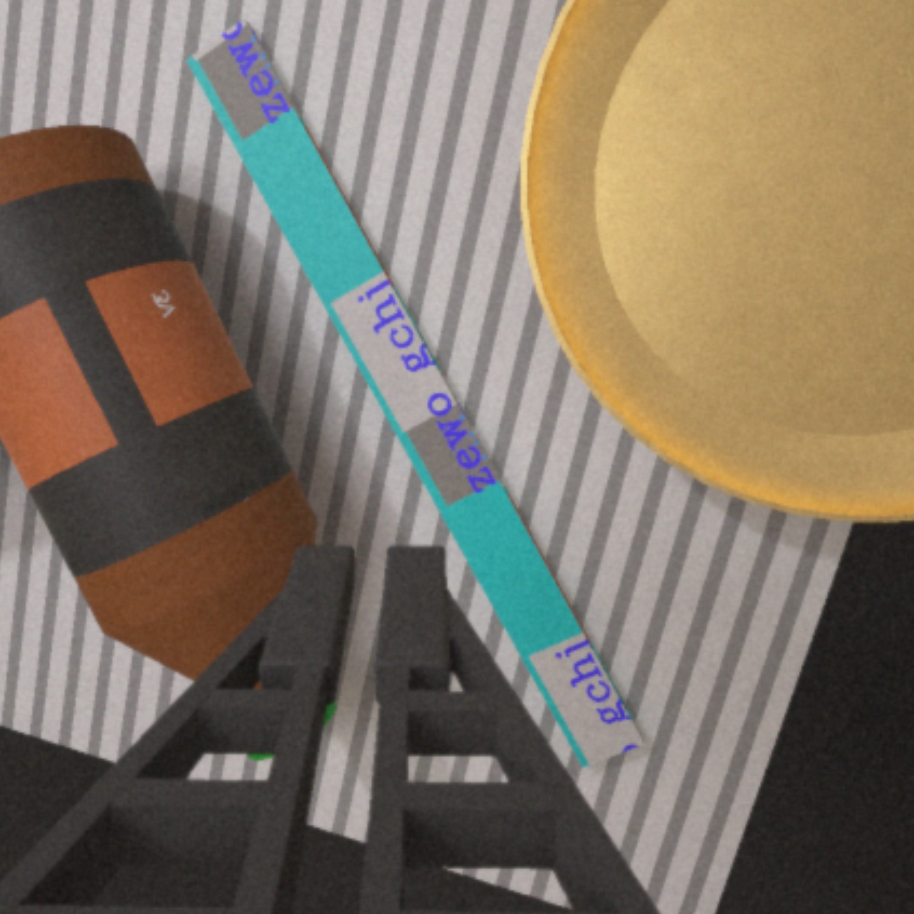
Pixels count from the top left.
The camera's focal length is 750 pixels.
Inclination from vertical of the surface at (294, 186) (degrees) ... 90
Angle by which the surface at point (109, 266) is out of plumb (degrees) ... 41
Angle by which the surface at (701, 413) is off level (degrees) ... 25
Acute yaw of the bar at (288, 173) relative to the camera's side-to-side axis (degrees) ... 61
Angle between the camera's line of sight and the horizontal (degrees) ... 76
